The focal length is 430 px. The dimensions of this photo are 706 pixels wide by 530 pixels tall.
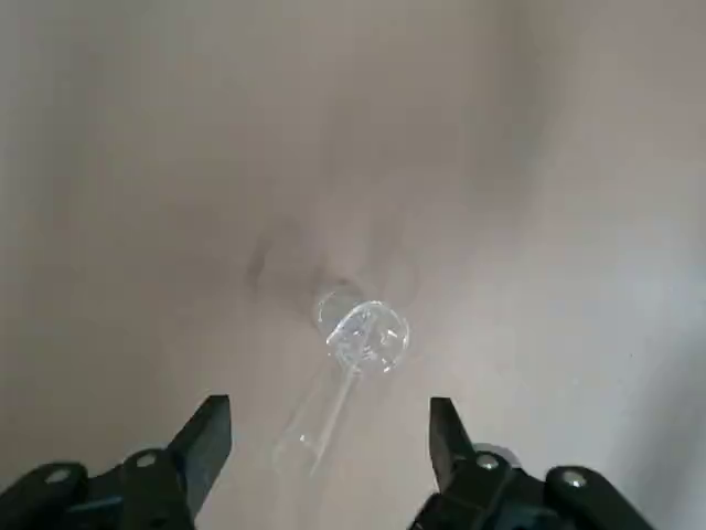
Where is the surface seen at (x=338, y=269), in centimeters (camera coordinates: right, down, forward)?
(-1.2, -0.1, 30.2)

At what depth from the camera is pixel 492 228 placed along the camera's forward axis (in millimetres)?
336

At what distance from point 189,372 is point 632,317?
0.397 m

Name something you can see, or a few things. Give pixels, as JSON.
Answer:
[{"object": "glass tube", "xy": [341, 364]}]

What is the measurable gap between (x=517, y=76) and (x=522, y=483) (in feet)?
0.993

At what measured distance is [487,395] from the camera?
0.368 m

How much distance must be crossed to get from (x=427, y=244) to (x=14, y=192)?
0.845 ft

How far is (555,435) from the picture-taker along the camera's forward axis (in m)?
0.405

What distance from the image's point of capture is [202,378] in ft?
0.939

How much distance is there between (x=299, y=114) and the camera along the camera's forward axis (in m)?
0.273

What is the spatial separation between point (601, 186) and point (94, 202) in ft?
1.253

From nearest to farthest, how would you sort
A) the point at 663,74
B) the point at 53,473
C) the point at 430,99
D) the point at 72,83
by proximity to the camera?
1. the point at 53,473
2. the point at 72,83
3. the point at 430,99
4. the point at 663,74

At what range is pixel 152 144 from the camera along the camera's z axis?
250mm

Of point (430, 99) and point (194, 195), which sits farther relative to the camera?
point (430, 99)

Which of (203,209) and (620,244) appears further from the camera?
(620,244)

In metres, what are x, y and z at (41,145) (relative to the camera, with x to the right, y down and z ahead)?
(-0.172, -0.069, 0.233)

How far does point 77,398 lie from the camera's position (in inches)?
10.36

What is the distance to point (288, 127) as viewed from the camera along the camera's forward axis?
27.3 centimetres
